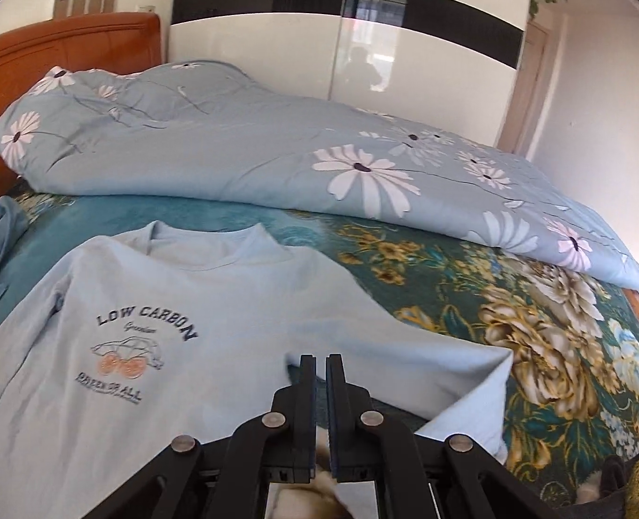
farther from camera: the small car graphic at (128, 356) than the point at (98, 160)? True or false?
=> False.
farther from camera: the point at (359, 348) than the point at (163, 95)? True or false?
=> False.
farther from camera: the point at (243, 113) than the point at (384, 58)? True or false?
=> False.
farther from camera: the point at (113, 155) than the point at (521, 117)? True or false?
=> False.
